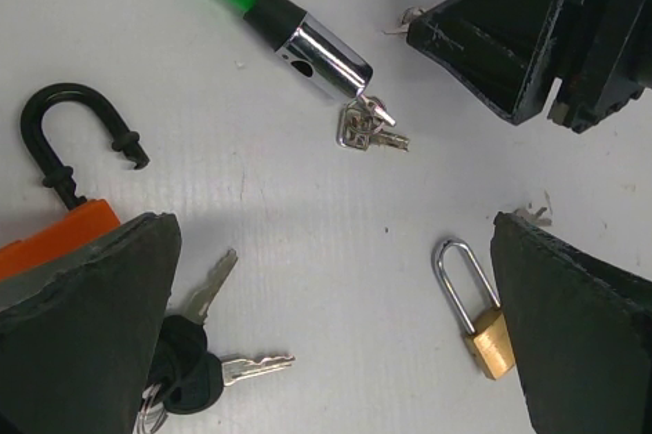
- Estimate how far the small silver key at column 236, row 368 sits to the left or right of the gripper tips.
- 37 millimeters left
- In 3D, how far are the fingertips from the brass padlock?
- 162 millimeters
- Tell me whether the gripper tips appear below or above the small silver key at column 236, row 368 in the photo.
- above
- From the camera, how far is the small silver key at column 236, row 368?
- 213 millimeters
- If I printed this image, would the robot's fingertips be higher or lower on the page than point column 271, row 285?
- higher
